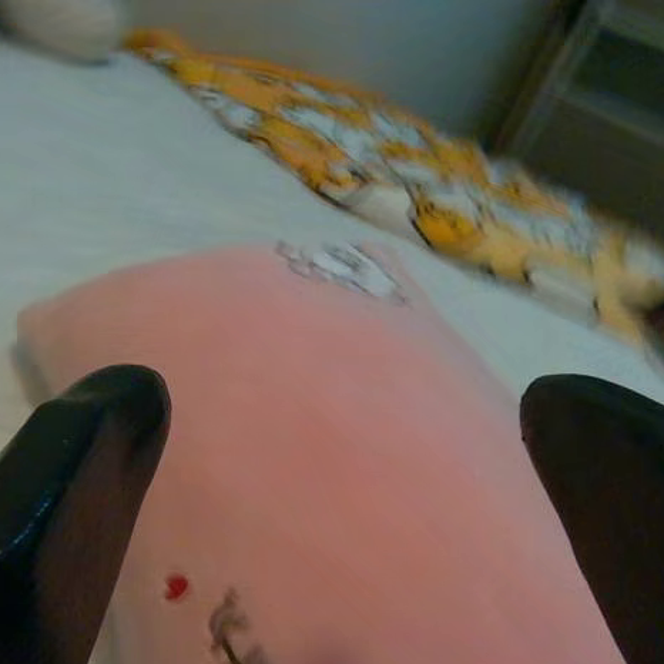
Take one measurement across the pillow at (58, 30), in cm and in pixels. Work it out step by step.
True size ≈ 17.2 cm
Edge pixels: (10, 30), (124, 30)
Apparent size = 124 − 10 = 114 px
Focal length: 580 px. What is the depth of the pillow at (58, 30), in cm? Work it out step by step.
Depth = focal length × true size / apparent size = 580 × 17.2 / 114 = 87.5 cm
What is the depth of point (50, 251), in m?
0.479
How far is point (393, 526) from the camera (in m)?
0.193
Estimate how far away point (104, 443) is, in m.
0.075
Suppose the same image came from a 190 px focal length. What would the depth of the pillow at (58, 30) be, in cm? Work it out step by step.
Depth = focal length × true size / apparent size = 190 × 17.2 / 114 = 28.7 cm
